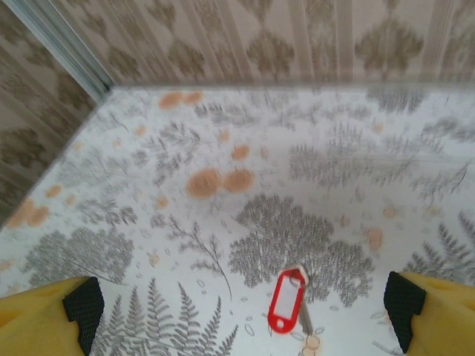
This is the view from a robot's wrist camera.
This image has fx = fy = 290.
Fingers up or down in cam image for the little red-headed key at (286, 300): down
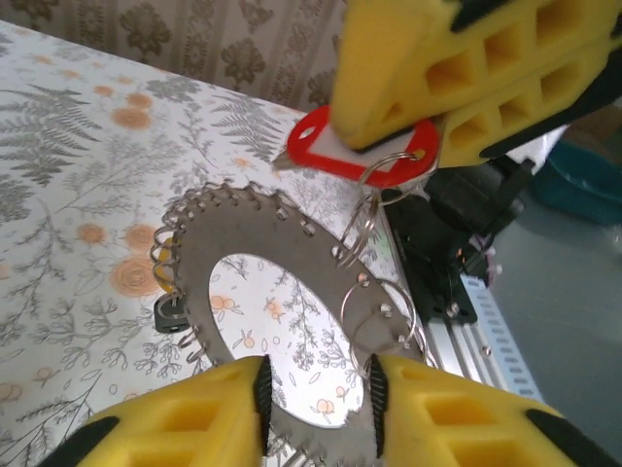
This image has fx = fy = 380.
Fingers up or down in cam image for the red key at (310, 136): up
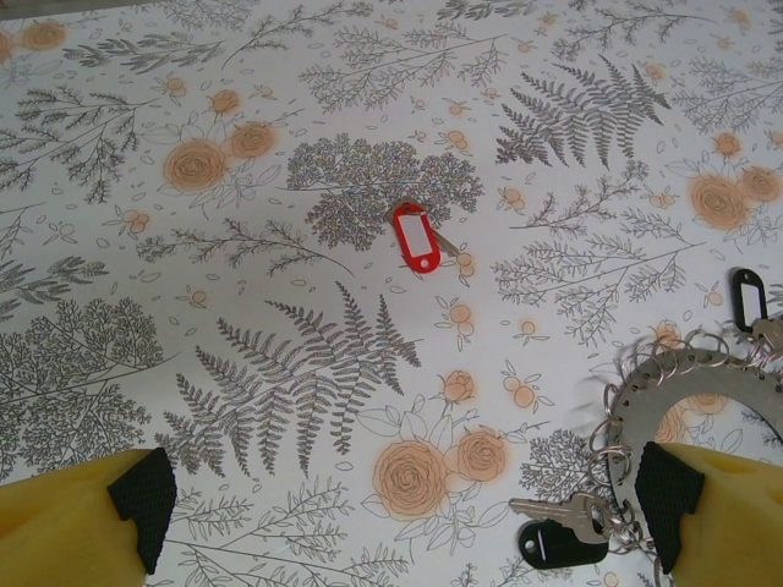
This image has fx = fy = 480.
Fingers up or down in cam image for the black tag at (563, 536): down
